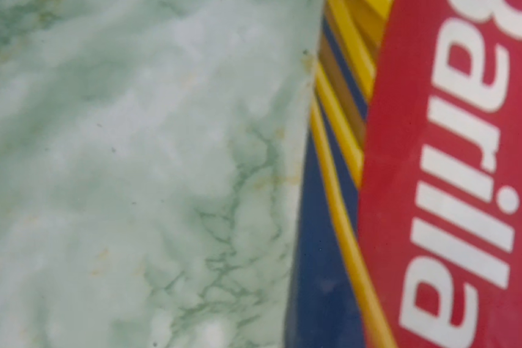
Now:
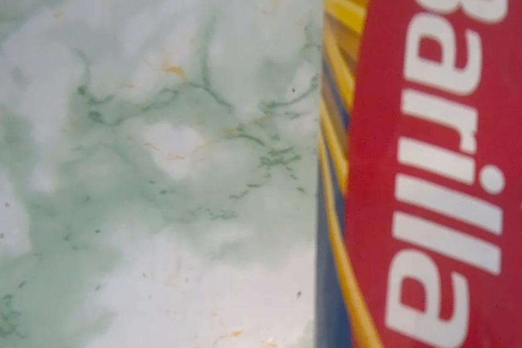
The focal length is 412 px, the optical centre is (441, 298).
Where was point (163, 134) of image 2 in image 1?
out of view
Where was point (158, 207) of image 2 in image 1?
out of view
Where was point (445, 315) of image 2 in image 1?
moved
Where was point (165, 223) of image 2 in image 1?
out of view
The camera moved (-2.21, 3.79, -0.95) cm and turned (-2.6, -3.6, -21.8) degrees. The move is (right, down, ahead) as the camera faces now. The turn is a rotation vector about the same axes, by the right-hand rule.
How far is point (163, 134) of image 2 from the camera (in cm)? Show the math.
Match in image 1: out of view, so can't triangulate
Depth ~ 13.3 cm
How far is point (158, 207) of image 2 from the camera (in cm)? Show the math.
Match in image 1: out of view, so can't triangulate
Depth ~ 13.2 cm
